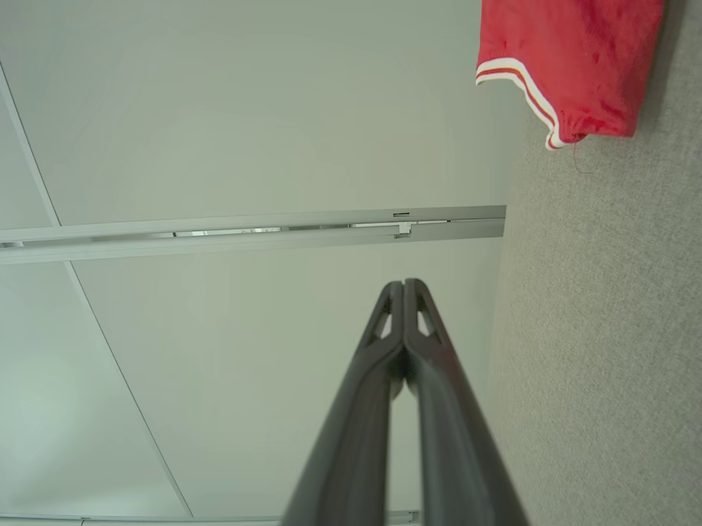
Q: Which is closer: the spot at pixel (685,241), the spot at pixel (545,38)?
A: spot at pixel (685,241)
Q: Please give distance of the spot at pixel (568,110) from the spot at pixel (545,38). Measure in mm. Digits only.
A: 36
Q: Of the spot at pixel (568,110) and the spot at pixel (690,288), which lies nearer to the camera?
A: spot at pixel (690,288)
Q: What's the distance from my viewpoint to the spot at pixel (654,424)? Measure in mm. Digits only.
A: 161
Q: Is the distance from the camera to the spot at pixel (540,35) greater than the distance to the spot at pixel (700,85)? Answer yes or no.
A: Yes
